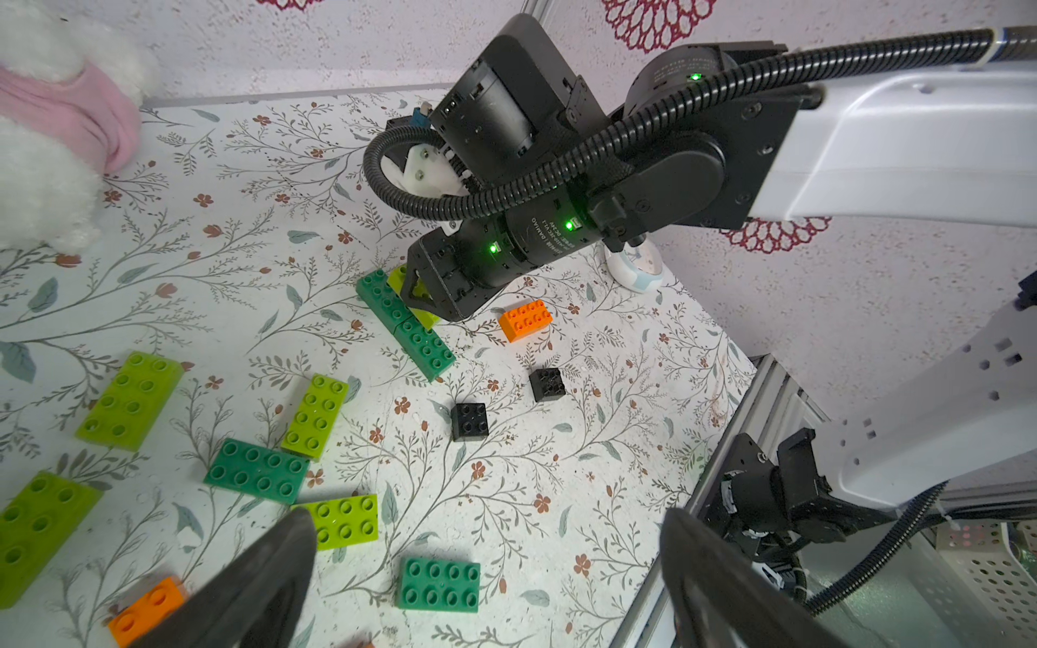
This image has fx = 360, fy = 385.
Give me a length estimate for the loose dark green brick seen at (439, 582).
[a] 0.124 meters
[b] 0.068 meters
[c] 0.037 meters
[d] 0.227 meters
b
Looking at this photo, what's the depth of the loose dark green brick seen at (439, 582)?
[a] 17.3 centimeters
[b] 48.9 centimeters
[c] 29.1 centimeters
c
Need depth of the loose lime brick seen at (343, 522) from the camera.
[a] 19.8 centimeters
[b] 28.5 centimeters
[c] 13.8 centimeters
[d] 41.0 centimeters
b
